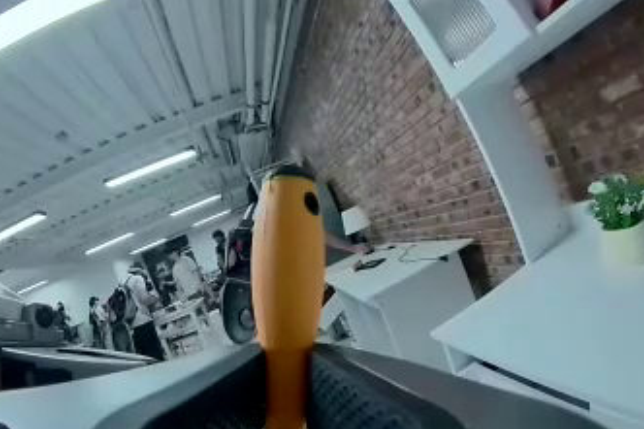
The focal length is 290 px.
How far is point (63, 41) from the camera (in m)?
1.587
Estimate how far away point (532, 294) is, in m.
0.536
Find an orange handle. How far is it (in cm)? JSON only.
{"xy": [286, 259], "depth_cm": 10.3}
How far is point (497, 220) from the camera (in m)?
1.082
